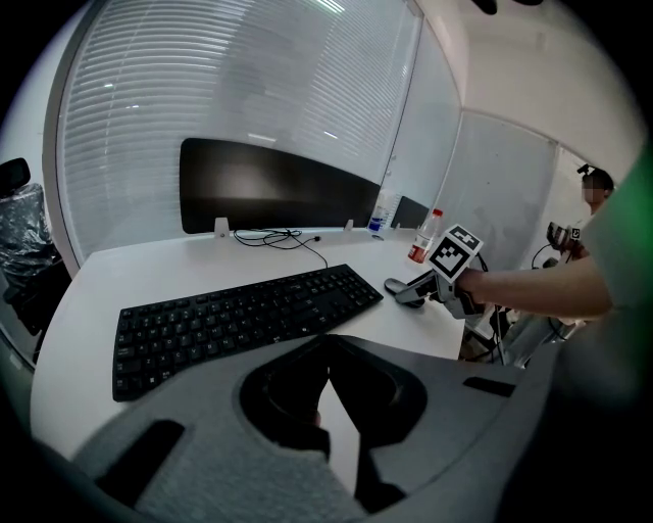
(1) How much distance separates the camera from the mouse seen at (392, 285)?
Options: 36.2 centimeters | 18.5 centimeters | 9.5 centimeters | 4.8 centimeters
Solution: 36.2 centimeters
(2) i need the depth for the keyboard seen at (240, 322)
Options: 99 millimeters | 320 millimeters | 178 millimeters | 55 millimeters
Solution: 178 millimeters
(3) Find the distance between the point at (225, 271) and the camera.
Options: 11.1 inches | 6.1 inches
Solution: 11.1 inches
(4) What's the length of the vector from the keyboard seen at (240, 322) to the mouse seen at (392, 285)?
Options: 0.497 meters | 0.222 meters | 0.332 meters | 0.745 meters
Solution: 0.332 meters
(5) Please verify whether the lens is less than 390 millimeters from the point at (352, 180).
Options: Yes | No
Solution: No
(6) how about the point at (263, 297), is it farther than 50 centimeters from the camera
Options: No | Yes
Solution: No
